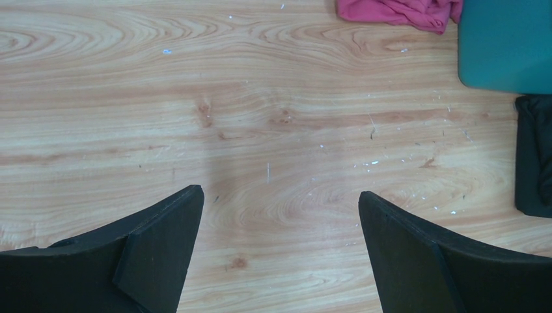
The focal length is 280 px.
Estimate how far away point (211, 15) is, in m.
0.32
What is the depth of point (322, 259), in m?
0.33
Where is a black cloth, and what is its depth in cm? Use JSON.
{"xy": [534, 105], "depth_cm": 37.2}
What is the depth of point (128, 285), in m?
0.08
